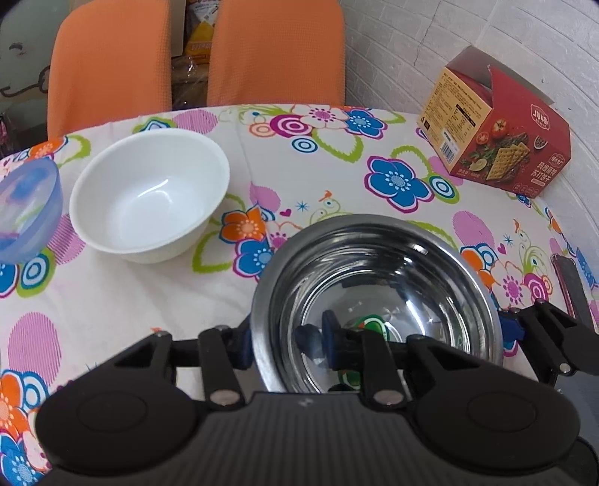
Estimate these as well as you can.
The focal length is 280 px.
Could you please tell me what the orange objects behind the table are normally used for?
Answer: They are chairs, which are normally used for sitting on.
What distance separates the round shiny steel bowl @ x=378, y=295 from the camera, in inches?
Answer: Looks like 6.9 in.
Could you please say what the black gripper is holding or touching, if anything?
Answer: The gripper overlaps the shiny steel bowl in view, but it isn't clear whether it is actually touching or holding it.
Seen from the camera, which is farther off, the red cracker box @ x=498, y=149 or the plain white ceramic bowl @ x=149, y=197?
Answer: The red cracker box.
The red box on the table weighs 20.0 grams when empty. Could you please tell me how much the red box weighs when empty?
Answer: 20.0 grams
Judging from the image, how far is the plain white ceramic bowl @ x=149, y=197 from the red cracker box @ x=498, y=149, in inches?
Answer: It comes to 15.6 in.
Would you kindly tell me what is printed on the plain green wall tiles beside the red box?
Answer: The wall beside the red box is not green; it is white with a brick pattern.
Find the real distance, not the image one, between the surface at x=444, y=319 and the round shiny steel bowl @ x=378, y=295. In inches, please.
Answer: approx 1.9 in
